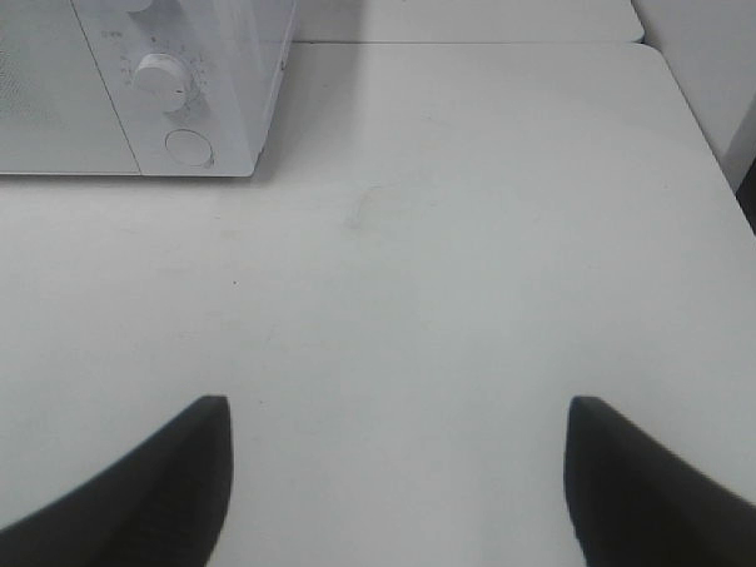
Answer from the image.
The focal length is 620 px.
Operator: The microwave at <118, 86> - up or down from the gripper axis in the wrist image?
Robot: up
Operator: The round white button at <163, 75> - up or down from the gripper axis in the wrist image?
Robot: up
Operator: how much left or right till im lined up with the round white button at <163, 75>
(in cm) No need to be exact. Say it as you would aloud.
Robot: fifteen centimetres left
Operator: Would the gripper still be short of the round flush button at <188, 147> after advancing 28 centimetres in the direction it points?
Robot: yes
Operator: What's the forward offset of the round white button at <163, 75> from the fingertips along the tool axis? (in cm) No need to be exact. Say it as you would aloud.
Robot: thirty-five centimetres
Operator: Sideways adjustment for the round flush button at <188, 147>? (in cm) No need to be exact. Say it as you would aloud.
Robot: sixteen centimetres left
Operator: Please say whether the microwave at <118, 86> lies to the right of the robot's hand.
Robot: no
